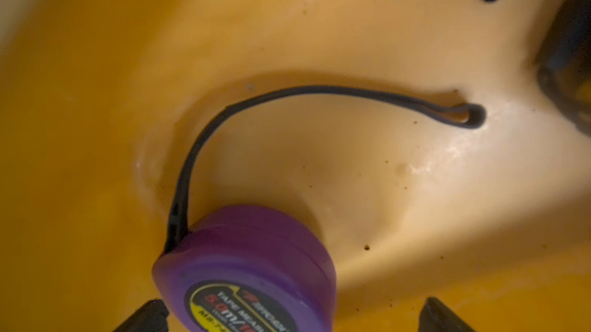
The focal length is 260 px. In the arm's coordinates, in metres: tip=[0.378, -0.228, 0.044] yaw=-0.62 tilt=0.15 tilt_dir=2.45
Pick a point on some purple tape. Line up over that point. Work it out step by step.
Purple tape: at (247, 297)
Spot straight below the gripper: (293, 311)
Error right in the picture ≈ -0.015 m
Error up in the picture ≈ 0.006 m
Picture right, in the arm's axes = (cos(yaw), sin(yaw)) = (cos(-0.62), sin(-0.62)) = (0.814, -0.581)
Picture up, in the arm's axes = (-sin(yaw), cos(yaw)) = (0.581, 0.814)
Move = error right * picture right + error up * picture up = -0.015 * (0.814, -0.581) + 0.006 * (0.581, 0.814) = (-0.009, 0.014) m
New position = tip + move = (0.378, -0.228) + (-0.009, 0.014) = (0.369, -0.214) m
Distance to move = sqrt((-0.009)^2 + 0.014^2) = 0.017 m
Lined up before the move (within 0.02 m)? 0.017 < 0.02, so yes
